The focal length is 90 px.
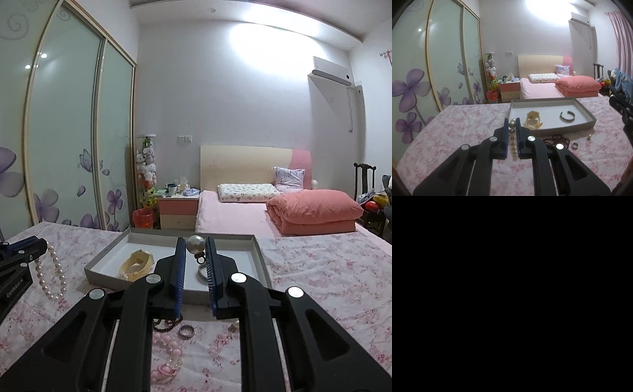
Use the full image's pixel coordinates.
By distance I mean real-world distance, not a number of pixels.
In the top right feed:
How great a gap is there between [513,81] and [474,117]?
1741 millimetres

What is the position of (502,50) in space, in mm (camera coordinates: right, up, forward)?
(-242, 1159, 2046)

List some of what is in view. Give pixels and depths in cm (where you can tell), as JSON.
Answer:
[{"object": "floral tabletop", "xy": [460, 128], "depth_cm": 32.0}, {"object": "grey tray", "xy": [586, 112], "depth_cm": 29.3}, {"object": "cream band", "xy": [532, 120]}, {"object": "silver bangle", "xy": [567, 117]}]

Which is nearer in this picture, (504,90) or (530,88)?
(530,88)

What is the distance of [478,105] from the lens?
49.4 centimetres

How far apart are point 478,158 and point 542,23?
2.678m

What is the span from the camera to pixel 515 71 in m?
2.236

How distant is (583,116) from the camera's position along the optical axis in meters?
0.304

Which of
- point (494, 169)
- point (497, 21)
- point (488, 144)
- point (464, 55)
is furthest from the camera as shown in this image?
point (497, 21)

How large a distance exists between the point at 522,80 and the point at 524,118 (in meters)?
1.738

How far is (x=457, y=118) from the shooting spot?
0.388 metres

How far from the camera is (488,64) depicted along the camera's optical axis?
78.10 inches

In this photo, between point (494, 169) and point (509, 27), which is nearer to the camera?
point (494, 169)

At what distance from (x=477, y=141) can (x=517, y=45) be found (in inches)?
88.55

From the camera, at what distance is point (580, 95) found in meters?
1.073

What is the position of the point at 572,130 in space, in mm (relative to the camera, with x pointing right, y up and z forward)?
(197, -102, 240)

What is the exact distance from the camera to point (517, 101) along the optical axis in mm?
445

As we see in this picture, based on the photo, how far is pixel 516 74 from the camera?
2263mm
